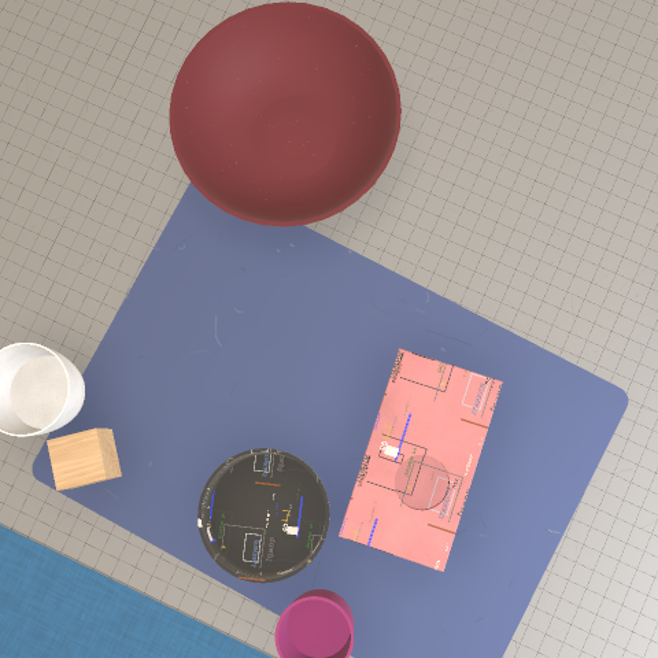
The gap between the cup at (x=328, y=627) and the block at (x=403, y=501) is 1.5 inches.
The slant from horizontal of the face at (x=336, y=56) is 53°.
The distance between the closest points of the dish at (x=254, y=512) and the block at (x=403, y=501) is 0.3 inches.
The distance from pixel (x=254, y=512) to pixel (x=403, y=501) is 4.2 inches.
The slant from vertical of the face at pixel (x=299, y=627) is 90°.
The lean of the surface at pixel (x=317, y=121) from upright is 90°.
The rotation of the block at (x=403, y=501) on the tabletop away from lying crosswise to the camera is 72°.
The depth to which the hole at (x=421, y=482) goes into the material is 0.4 inches.
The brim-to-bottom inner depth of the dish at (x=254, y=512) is 0.8 inches.
